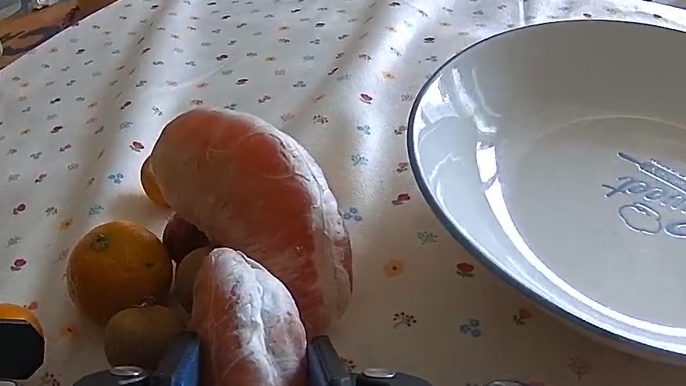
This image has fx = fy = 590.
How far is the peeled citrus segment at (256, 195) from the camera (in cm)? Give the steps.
Physical size ≈ 8.2 cm
Endpoints: (173, 119), (351, 282)
Size in the image = √((351 − 173)² + (282 − 119)²) = 241 px
Depth = focal length × physical size ÷ size in the image = 590 × 8.2 ÷ 241 = 20.1 cm
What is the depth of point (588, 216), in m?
0.197
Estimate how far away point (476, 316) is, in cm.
17.9
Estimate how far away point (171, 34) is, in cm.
41.2
